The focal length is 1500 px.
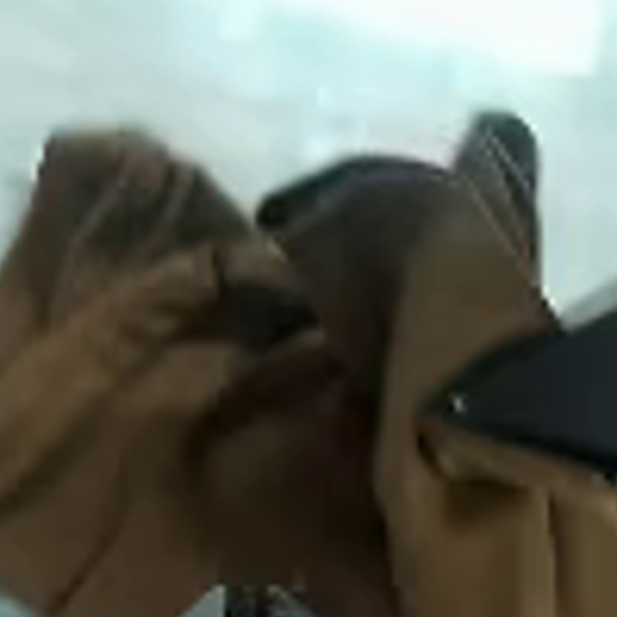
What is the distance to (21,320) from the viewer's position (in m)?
0.482

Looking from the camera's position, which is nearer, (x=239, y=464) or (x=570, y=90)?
(x=239, y=464)

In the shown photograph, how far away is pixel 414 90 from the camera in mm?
606

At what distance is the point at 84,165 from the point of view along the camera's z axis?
1.665 feet

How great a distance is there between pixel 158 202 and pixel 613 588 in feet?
0.731

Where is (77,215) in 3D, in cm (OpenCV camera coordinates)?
(-7.7, -3.1, 50.2)

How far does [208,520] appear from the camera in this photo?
49.1 centimetres

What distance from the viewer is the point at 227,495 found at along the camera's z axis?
49.4 centimetres

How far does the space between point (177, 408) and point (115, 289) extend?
0.045 meters

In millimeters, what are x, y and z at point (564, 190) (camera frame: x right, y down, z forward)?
(107, -49, 635)

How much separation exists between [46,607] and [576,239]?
28.7 cm

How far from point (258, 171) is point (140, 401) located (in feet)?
0.354

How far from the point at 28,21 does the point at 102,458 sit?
6.10 inches

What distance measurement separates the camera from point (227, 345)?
0.513 m

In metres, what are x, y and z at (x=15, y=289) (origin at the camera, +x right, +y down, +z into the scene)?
(-0.095, -0.006, 0.484)

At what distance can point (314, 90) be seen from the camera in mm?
578

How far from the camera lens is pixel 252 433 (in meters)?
0.504

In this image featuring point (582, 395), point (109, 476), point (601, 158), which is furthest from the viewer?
point (601, 158)

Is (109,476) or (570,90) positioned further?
(570,90)

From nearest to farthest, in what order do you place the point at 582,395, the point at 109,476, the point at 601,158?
1. the point at 582,395
2. the point at 109,476
3. the point at 601,158

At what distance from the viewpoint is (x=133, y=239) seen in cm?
51.1

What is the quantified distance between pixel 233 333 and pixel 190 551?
3.10 inches

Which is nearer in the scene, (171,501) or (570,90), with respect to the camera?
(171,501)
